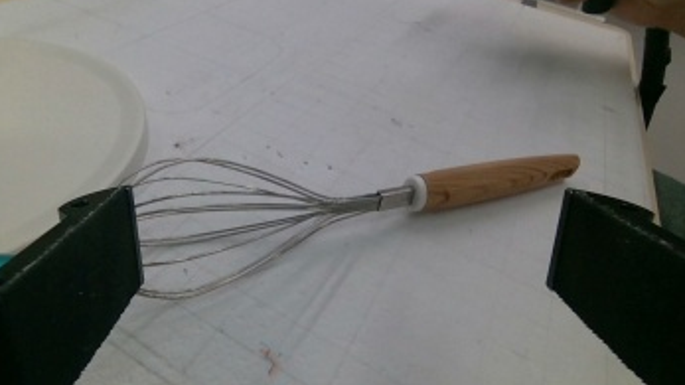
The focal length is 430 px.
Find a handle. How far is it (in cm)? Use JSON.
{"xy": [455, 186], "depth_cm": 22.1}
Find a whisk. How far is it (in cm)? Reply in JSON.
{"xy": [239, 210], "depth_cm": 21.6}
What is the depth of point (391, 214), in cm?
22.8
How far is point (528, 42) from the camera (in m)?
0.457
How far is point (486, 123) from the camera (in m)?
0.316
